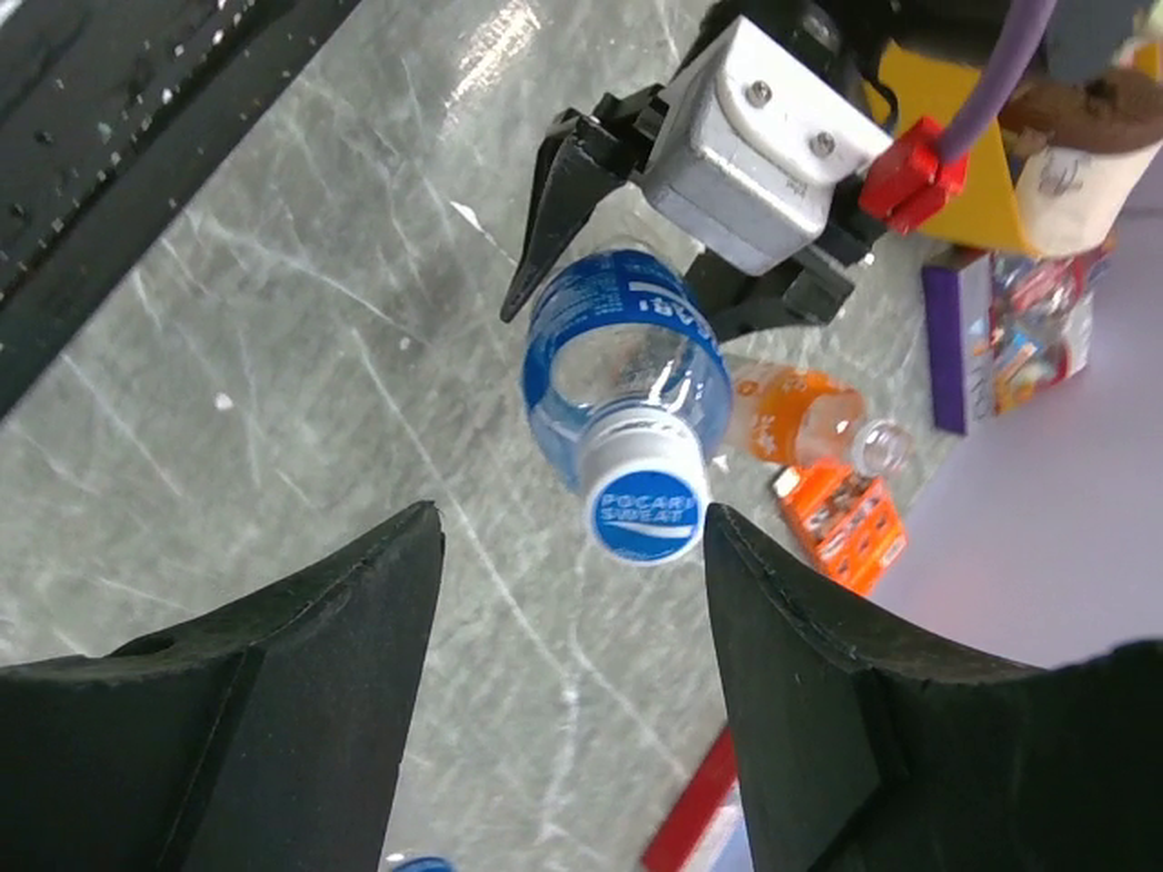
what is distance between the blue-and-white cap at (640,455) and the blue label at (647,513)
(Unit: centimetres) approx 1.3 centimetres
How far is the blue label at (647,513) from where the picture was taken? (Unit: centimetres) It's roughly 16.0 centimetres from the lens.
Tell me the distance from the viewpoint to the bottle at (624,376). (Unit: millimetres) Estimated at 191 millimetres.
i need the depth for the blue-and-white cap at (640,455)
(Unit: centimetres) The blue-and-white cap at (640,455) sits about 15.8 centimetres away.
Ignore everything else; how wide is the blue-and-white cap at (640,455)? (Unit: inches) The blue-and-white cap at (640,455): about 1.1 inches.
